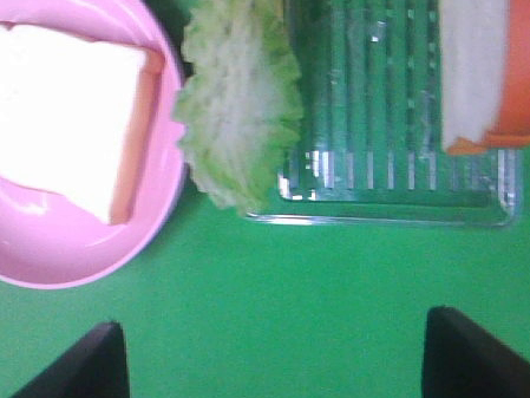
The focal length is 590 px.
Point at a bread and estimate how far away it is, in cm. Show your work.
Pixel: (56, 104)
Edges: (36, 188), (69, 33)
Size in pixels = √((69 - 36)² + (188 - 33)²) = 158 px
Real size ≈ 9.6 cm
Depth = focal length × real size / size in pixels = 590 × 9.6 / 158 = 35.8 cm
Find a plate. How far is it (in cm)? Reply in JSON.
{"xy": [24, 236], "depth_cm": 39.5}
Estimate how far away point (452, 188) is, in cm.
31.2
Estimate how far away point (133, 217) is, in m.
0.369
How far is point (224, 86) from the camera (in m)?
0.274
